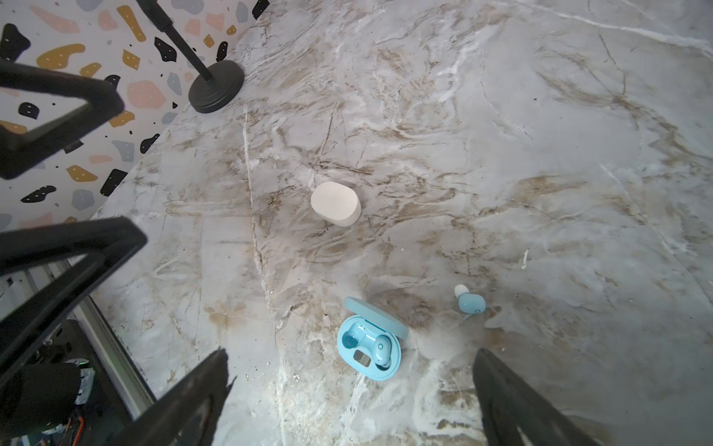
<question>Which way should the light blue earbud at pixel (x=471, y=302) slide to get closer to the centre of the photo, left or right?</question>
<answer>Left</answer>
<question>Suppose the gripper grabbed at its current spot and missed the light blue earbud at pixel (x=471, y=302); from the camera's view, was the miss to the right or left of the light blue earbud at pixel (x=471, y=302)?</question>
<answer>Left</answer>
